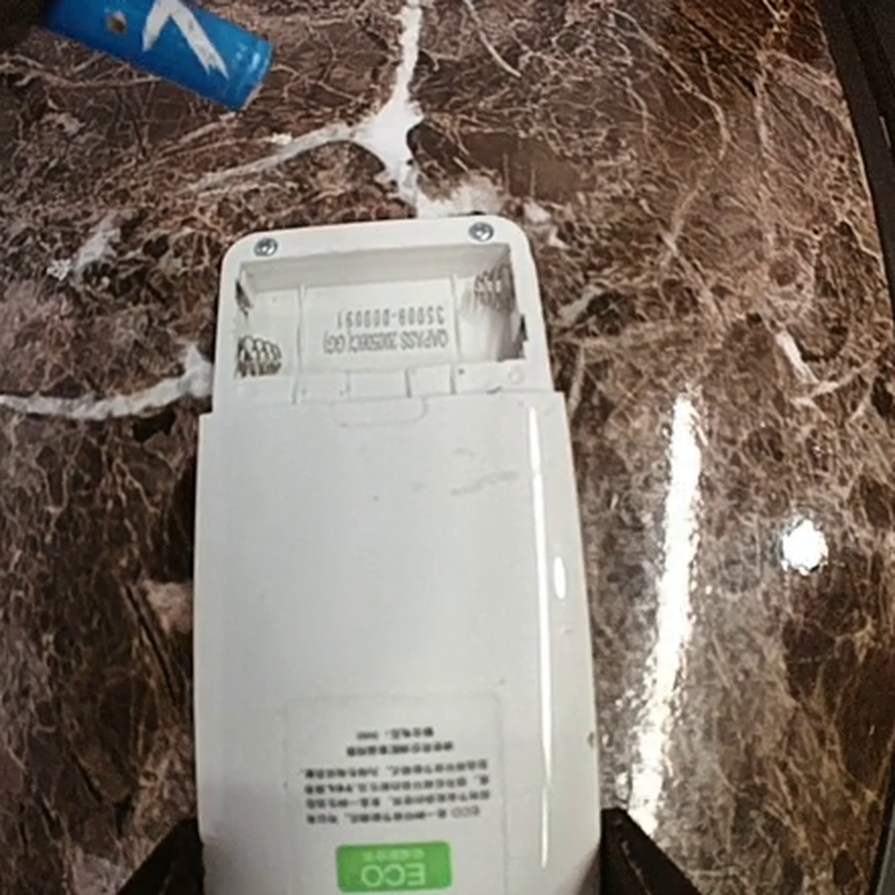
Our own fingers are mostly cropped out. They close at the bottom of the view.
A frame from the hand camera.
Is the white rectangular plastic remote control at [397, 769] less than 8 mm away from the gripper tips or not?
no

